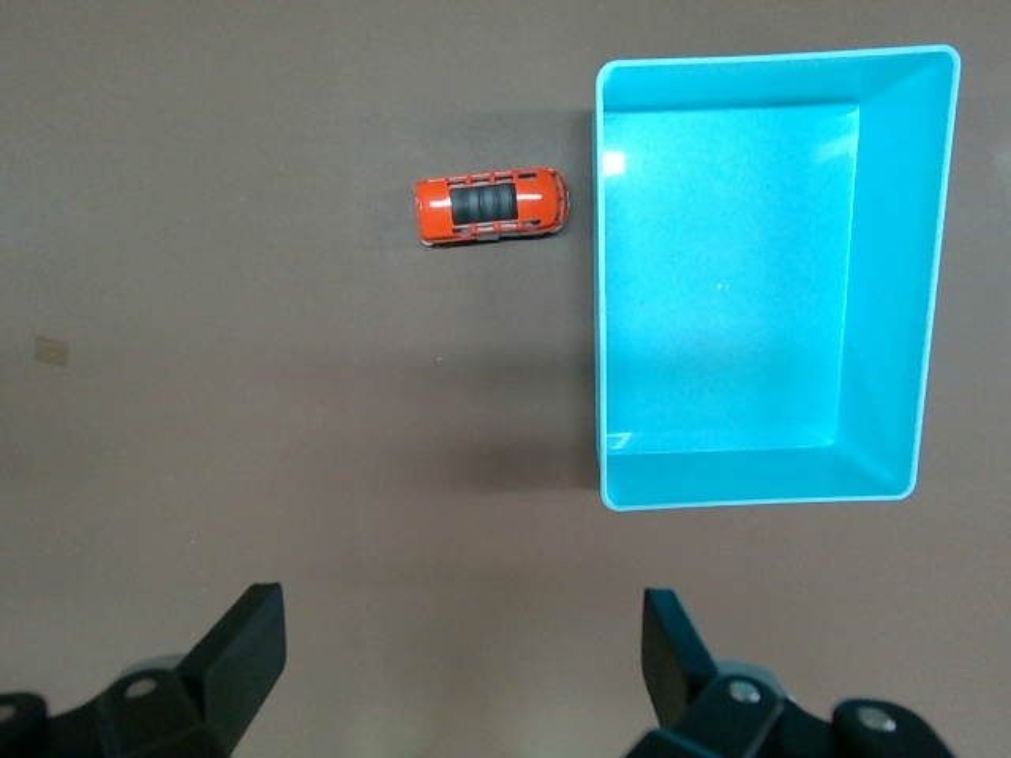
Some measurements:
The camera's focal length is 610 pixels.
[request] one word, left or right: which side of the box at pixel x=759, y=285 is the bus on in the picture?
[reply] left
[request] Does the width of the bus exceed 6 cm? (Y/N)
[reply] N
